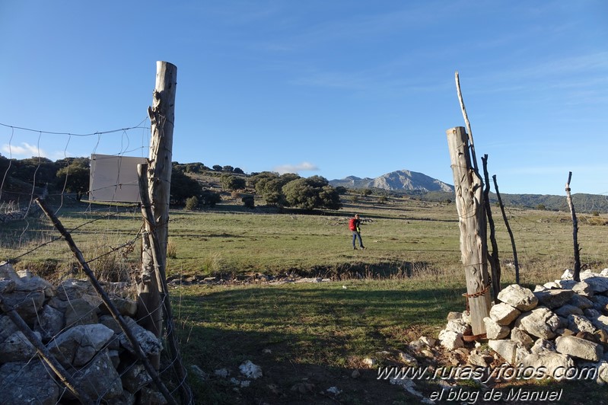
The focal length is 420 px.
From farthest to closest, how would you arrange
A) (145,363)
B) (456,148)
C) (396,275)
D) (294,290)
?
(396,275)
(294,290)
(456,148)
(145,363)

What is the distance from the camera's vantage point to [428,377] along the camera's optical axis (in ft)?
19.4

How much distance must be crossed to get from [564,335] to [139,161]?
6.41 m

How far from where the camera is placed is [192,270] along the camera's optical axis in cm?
1346

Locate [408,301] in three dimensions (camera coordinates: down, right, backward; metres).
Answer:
(2.12, 2.23, -9.00)

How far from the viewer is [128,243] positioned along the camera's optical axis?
4.51 m

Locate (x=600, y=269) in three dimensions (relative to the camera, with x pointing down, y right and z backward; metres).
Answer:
(2.19, 9.75, -13.87)

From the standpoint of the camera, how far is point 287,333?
690 centimetres

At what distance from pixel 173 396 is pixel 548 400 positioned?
4603 millimetres

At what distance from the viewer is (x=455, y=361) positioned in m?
6.30

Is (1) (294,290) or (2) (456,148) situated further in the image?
(1) (294,290)

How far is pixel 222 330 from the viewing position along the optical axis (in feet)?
22.9

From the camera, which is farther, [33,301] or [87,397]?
[33,301]

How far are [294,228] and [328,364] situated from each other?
2426cm

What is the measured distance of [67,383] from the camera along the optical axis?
3.59 metres

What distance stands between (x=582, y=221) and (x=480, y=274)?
50567 mm

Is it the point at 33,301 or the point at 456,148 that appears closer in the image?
the point at 33,301

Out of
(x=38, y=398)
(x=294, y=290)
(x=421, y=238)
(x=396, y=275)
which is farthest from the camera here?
(x=421, y=238)

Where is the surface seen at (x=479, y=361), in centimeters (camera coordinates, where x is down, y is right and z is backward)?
(235, 259, -620)

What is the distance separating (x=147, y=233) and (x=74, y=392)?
1660mm

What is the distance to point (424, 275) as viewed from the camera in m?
12.3

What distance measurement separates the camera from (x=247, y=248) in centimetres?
1897

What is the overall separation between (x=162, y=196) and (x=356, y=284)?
7.13m
